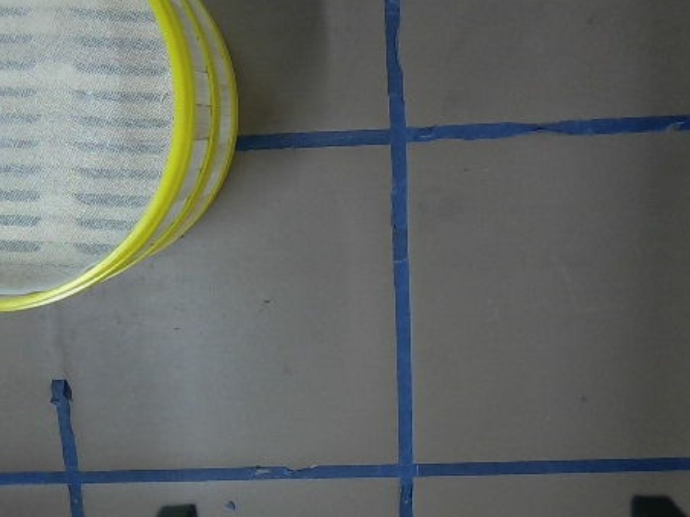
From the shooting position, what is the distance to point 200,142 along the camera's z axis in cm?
37.8

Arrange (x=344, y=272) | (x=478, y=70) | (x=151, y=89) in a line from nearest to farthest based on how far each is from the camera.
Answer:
(x=151, y=89)
(x=478, y=70)
(x=344, y=272)

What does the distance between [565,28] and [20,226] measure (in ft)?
1.137

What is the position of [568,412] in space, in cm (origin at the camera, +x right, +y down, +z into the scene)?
(15.7, 10.9, 49.7)

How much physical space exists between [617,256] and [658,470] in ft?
0.528

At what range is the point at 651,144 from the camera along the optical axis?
455 mm

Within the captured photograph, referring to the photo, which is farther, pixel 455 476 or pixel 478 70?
pixel 455 476

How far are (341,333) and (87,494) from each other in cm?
22.7

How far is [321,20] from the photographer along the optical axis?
452mm

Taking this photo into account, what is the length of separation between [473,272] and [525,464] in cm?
14.7

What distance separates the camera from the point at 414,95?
45.8cm

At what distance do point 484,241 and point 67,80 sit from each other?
272mm

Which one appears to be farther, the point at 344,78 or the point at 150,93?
the point at 344,78

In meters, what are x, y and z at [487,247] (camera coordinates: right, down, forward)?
(0.096, -0.007, 0.475)

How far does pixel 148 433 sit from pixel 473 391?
9.27 inches

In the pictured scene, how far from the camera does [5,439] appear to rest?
1.715 feet

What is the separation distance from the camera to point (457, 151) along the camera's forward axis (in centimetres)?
46.3

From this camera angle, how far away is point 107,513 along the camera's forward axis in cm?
53.0

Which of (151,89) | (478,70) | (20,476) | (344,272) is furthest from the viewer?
(20,476)

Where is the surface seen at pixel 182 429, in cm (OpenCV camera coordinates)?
(-11.7, 12.3, 51.4)

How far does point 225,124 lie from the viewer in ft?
1.403

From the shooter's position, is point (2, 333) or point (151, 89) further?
point (2, 333)

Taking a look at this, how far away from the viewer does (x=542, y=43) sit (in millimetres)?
446
